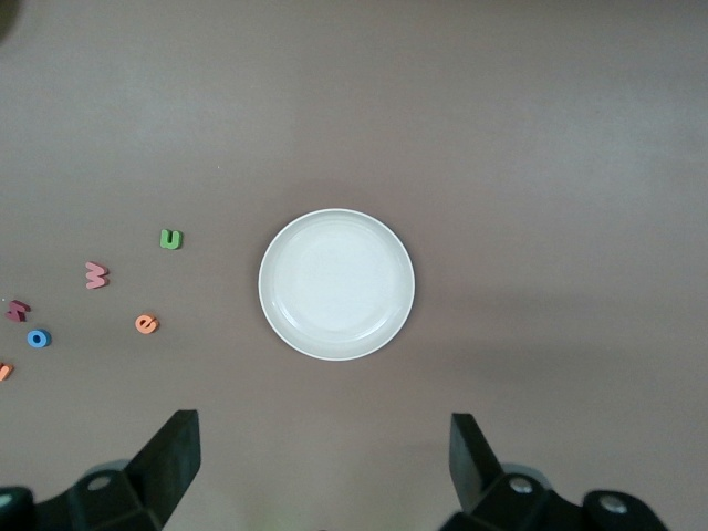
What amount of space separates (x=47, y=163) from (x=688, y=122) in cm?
81.5

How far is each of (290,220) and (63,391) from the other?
0.40 m

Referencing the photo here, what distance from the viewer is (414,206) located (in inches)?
21.76

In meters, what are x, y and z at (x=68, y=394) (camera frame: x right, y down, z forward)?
(-0.406, 0.179, 0.596)

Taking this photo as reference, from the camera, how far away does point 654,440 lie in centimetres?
61.1

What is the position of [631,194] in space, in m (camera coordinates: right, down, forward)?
(0.357, -0.095, 0.552)

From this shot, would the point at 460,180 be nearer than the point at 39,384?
Yes

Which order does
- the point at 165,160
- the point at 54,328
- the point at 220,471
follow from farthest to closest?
the point at 220,471 → the point at 54,328 → the point at 165,160

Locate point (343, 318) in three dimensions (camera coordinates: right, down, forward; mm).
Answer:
(-18, 68, 573)

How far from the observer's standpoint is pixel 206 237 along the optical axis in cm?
55.8

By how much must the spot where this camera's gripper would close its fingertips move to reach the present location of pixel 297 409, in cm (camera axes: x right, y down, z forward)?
(-7.3, 14.1, 43.8)

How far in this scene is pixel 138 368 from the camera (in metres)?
0.59

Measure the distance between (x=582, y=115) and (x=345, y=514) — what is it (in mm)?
643

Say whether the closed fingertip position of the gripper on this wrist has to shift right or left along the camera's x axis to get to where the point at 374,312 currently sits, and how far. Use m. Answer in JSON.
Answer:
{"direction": "right", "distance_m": 0.034}

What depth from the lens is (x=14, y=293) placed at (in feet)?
1.87

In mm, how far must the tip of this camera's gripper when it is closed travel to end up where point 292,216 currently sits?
416

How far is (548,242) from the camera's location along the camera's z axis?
22.12 inches

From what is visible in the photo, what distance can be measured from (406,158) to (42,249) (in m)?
0.49

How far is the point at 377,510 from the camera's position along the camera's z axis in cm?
63.2

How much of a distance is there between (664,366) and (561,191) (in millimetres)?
291

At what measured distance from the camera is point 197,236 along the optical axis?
557 millimetres

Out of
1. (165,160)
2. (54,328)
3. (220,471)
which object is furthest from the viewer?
(220,471)

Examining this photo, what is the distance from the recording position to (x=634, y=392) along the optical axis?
59.9 centimetres

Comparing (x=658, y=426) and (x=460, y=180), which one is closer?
(x=460, y=180)

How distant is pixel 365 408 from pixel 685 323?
0.46m

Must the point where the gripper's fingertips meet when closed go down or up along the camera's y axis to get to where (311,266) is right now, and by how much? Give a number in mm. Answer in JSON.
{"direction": "up", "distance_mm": 61}

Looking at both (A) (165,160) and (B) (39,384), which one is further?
(B) (39,384)
